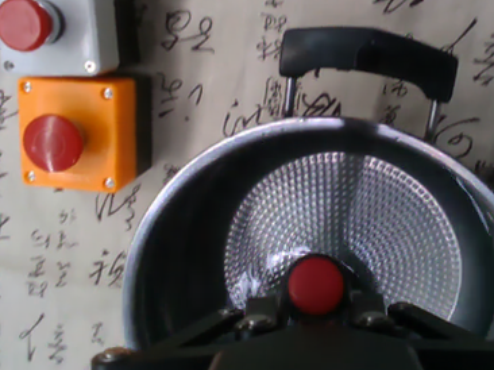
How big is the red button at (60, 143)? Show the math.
Actual size ≈ 4.2 cm
Edge pixels: (23, 143), (83, 143)
Apparent size = 83 - 23 = 60 px
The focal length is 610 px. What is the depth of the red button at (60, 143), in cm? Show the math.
Depth = focal length × actual size / apparent size = 610 × 4.2 / 60 = 42.7 cm
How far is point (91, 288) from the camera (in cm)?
53.4
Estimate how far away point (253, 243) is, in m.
0.496
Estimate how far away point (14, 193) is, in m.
0.521
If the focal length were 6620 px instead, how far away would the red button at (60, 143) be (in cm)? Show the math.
Depth = focal length × actual size / apparent size = 6620 × 4.2 / 60 = 463.4 cm
